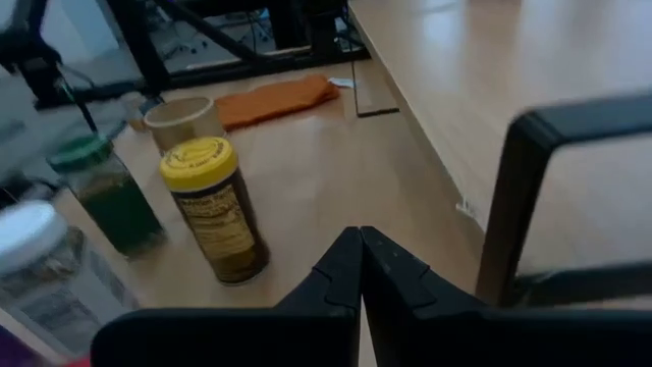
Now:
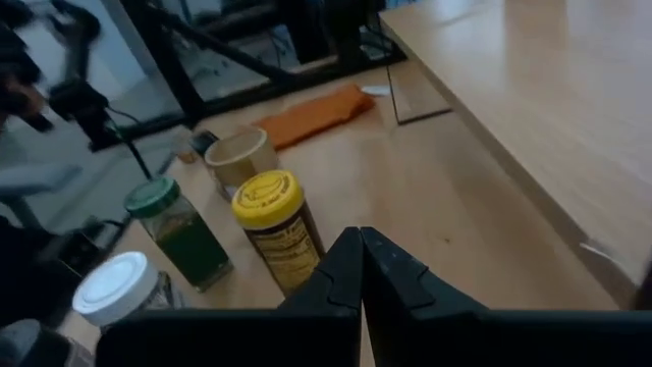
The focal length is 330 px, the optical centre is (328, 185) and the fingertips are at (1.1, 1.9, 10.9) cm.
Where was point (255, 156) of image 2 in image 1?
[198, 123]
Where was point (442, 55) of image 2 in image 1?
[400, 52]
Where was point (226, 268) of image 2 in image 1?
[158, 238]
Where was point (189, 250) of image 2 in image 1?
[117, 213]
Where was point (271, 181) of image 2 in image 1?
[205, 146]
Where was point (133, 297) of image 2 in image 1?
[30, 246]
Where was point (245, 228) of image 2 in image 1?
[171, 191]
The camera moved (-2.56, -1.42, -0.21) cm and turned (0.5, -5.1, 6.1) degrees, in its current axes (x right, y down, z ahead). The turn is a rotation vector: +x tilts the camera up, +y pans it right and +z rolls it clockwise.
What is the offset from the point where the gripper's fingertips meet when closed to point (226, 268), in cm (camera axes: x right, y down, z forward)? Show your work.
In image 1: (158, 238)
Lens distortion: small
Corrected for the turn = (158, 238) rotated by (-0.5, 5.1, -6.1) degrees = (200, 254)
Shift in x = 200 − 226 = -26 px
Pixels from centre = 200 − 328 = -128 px
Depth = (focal length × move right − pixels from centre × move ahead) ÷ shift = (330 × (-2.56) − (-128) × (-0.21)) ÷ (-26) = (-844.8 − 26.88) ÷ (-26) = -871.68 ÷ (-26) = 33.5 cm
Right of the camera = (x − centre x) × depth ÷ focal length = (226 − 328) × 33.5 ÷ 330 = -10.4 cm
Down from the camera = (y − centre y) × depth ÷ focal length = (268 − 185) × 33.5 ÷ 330 = 8.4 cm
Offset = (right, down, depth) − fingertips = (-10.4, 8.4, 33.5) − (1.1, 1.9, 10.9) = (-11.5, 6.5, 22.6) cm
Is that point where the fingertips would close? no
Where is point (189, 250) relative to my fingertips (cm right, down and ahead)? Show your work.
In image 1: (117, 213)
Lens distortion: small
Corrected for the turn = (117, 213) rotated by (-0.5, 5.1, -6.1) degrees = (160, 234)
Shift in x = 160 − 189 = -29 px
Pixels from centre = 160 − 328 = -168 px
Depth = (focal length × move right − pixels from centre × move ahead) ÷ shift = (330 × (-2.56) − (-168) × (-0.21)) ÷ (-29) = (-844.8 − 35.28) ÷ (-29) = -880.08 ÷ (-29) = 30.3 cm
Right of the camera = (x − centre x) × depth ÷ focal length = (189 − 328) × 30.3 ÷ 330 = -12.8 cm
Down from the camera = (y − centre y) × depth ÷ focal length = (250 − 185) × 30.3 ÷ 330 = 6.0 cm
Offset = (right, down, depth) − fingertips = (-12.8, 6.0, 30.3) − (1.1, 1.9, 10.9) = (-13.9, 4.1, 19.4) cm
Is that point where the fingertips would close? no
